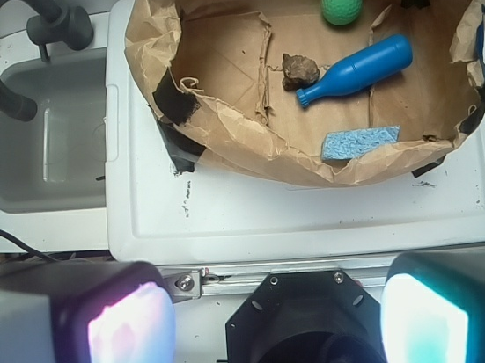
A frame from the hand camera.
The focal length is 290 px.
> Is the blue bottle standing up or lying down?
Lying on its side
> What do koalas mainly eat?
Eucalyptus leaves
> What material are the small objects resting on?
Crumpled brown paper
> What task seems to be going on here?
A gripper seems to be picking up or sorting a few small objects.
> Judging by the image, how wide do you think the blue bottle located at [356, 69] is?
3.2 centimeters.
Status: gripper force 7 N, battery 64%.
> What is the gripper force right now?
The gripper force is 7 N.
> How much does the blue bottle located at [356, 69] measure along its longest side?
11.3 centimeters.
